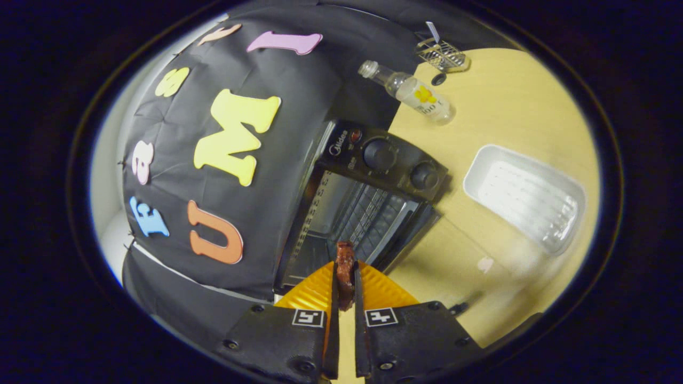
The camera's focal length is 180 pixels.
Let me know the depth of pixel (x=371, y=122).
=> around 0.534 m
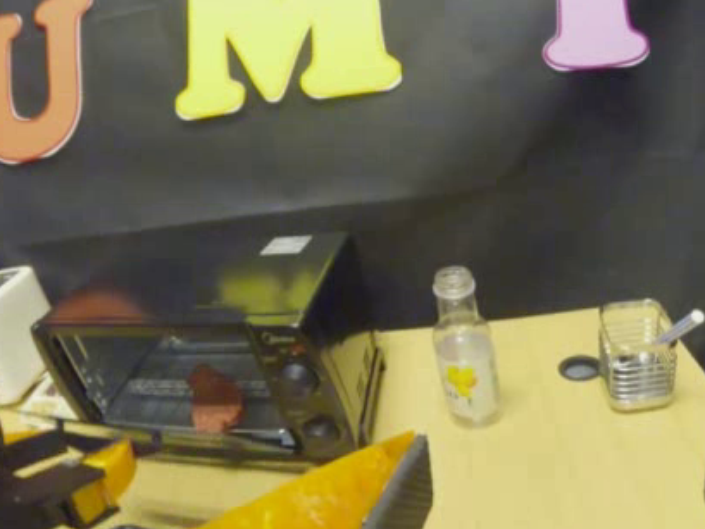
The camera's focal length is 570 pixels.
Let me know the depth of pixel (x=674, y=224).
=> around 0.760 m
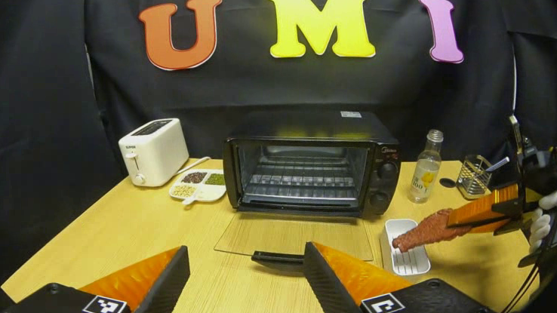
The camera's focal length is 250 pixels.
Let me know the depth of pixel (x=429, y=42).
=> around 0.613 m
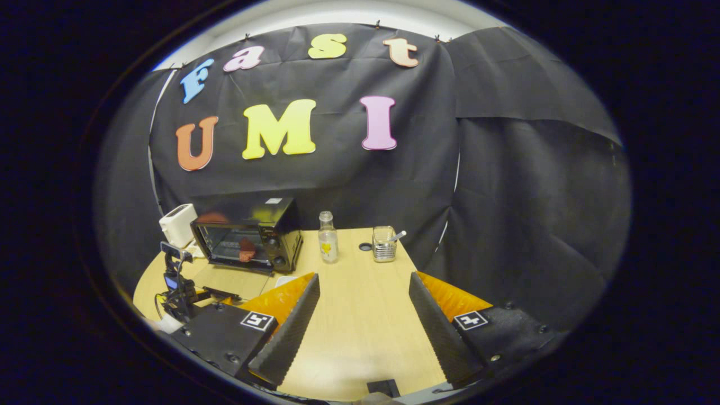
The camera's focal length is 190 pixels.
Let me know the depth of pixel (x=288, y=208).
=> around 0.544 m
